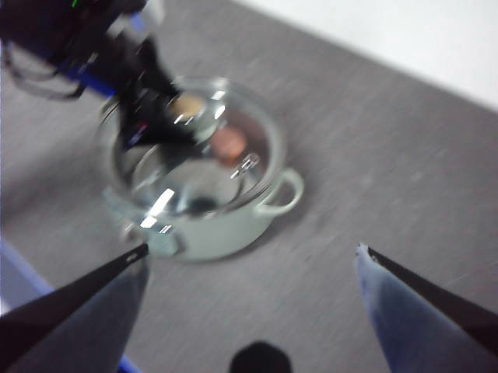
**Which way is the lid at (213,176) from the gripper, left or right?**
Left.

**In this image, is the pot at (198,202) less than 53 cm from the tips of the fingers?**
Yes.

**How far ahead, along the approach direction, is the lid from the gripper fingers?**
Roughly 38.6 cm.

